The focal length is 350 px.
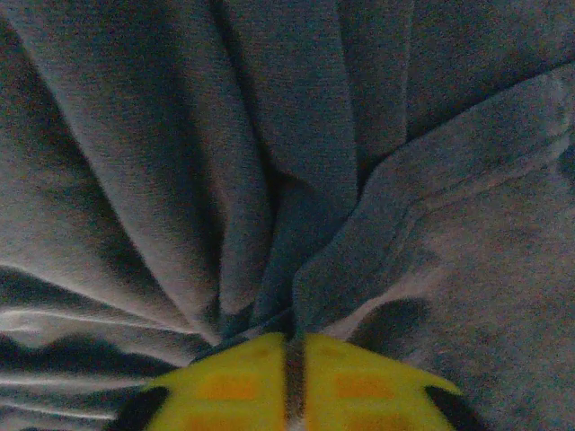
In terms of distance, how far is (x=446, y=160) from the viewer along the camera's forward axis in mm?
95

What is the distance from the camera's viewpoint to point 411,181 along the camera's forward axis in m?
0.098

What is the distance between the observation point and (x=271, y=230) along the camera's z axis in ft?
0.321

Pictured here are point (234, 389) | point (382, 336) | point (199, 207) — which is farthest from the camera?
point (382, 336)

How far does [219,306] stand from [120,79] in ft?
0.223

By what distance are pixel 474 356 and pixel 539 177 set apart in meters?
0.068

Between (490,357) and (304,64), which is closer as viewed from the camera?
(304,64)

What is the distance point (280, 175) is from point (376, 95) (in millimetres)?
32

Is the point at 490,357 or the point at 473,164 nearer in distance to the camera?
the point at 473,164

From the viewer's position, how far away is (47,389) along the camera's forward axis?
13.9 centimetres

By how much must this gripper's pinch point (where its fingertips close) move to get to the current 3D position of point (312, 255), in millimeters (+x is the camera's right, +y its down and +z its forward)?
(5, -25, 2)

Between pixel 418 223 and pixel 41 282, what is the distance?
0.403ft

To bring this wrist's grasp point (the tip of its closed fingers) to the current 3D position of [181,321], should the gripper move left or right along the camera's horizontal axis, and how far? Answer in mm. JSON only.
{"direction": "left", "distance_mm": 37}

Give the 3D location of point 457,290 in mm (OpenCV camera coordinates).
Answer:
(56, 23, 115)

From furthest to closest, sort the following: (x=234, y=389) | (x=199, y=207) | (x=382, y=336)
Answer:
(x=382, y=336)
(x=199, y=207)
(x=234, y=389)

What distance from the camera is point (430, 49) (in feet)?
0.287

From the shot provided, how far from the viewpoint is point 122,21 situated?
0.069 meters

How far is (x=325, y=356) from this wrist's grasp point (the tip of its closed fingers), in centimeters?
2.0

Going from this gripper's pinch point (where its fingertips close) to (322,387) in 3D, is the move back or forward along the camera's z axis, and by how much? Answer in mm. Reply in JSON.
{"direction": "back", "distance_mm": 30}

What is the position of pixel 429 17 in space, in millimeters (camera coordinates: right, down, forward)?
(34, -49, 85)

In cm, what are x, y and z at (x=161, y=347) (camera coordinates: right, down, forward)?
(-4.9, 5.0, 13.5)

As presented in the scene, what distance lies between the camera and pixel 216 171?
3.51 inches

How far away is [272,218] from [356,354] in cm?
4.1

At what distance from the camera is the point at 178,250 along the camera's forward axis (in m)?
0.097

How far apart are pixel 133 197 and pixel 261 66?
44mm

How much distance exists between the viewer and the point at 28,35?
0.216ft

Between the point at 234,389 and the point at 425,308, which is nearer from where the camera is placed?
the point at 234,389
